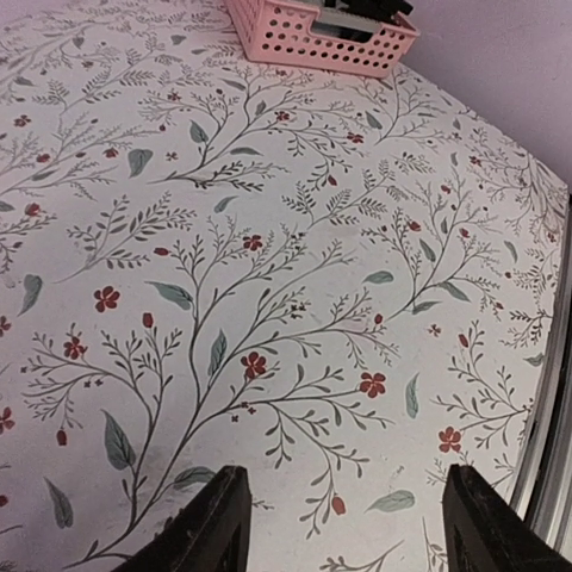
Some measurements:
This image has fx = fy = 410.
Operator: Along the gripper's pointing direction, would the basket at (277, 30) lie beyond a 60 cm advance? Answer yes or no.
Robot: No.
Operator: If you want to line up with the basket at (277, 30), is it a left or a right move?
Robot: Left.
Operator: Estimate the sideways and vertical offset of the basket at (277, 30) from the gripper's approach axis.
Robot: Left by 7.6 cm, then up by 16.7 cm.
